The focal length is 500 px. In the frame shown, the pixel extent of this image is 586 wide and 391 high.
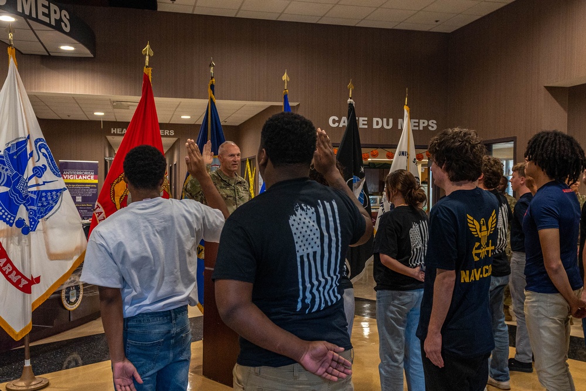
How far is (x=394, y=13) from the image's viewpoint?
653cm

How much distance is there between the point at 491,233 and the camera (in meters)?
2.00

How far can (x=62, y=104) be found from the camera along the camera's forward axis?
8.41 meters

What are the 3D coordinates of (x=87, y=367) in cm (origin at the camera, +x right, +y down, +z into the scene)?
(-160, 134, 389)

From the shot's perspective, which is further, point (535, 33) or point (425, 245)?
point (535, 33)

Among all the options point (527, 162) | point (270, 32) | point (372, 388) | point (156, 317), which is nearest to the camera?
point (156, 317)

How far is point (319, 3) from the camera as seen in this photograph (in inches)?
243

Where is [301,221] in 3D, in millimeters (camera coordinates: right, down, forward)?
(21, 66, 1259)

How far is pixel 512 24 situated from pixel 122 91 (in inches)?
194

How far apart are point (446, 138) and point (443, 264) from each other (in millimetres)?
500

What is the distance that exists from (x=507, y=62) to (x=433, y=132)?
1.43 meters

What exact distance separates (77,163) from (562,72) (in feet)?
26.4

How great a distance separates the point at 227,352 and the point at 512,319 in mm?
3525

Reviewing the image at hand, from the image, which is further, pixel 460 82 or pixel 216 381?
pixel 460 82

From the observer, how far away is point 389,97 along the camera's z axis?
7148 mm

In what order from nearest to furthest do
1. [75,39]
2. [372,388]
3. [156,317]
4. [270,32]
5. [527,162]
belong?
1. [156,317]
2. [527,162]
3. [372,388]
4. [75,39]
5. [270,32]

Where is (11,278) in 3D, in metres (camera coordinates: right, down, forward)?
(-1.89, 0.55, 3.35)

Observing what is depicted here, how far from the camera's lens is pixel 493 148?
22.1ft

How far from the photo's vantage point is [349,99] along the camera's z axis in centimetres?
490

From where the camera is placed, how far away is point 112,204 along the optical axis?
3.62 meters

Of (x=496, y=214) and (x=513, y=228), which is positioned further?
(x=513, y=228)

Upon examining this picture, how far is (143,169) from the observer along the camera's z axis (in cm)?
188

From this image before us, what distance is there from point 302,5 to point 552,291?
16.2 feet
